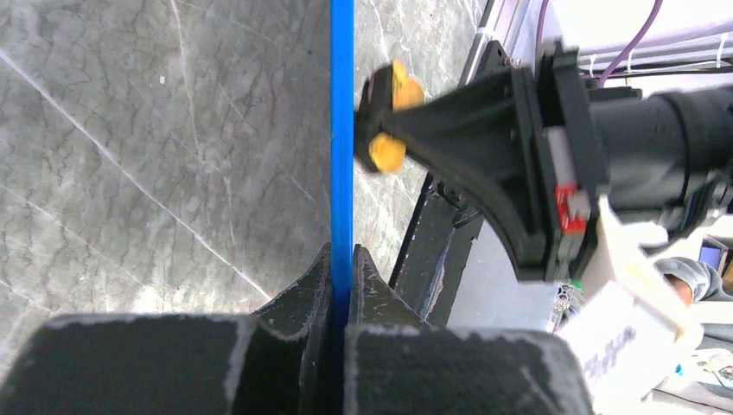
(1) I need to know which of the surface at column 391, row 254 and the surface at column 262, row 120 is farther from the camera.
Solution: The surface at column 391, row 254
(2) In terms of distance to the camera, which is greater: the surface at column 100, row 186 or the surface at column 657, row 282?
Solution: The surface at column 100, row 186
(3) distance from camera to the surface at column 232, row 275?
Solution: Approx. 25.5 centimeters
